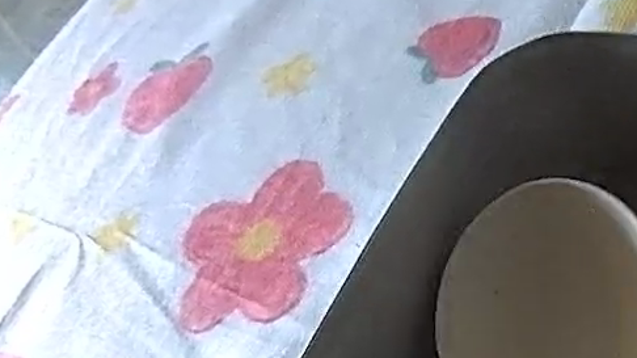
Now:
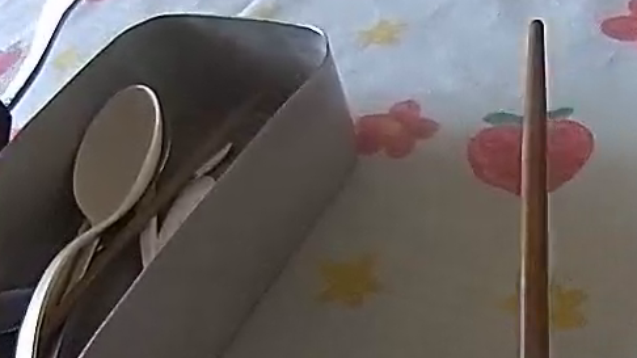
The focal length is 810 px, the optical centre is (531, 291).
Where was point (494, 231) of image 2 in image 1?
out of view
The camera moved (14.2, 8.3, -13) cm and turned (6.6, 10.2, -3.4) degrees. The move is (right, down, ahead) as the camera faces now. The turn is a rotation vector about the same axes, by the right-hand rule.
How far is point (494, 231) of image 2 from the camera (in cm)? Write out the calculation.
In image 1: out of view, so can't triangulate
Estimated depth ~ 29.4 cm
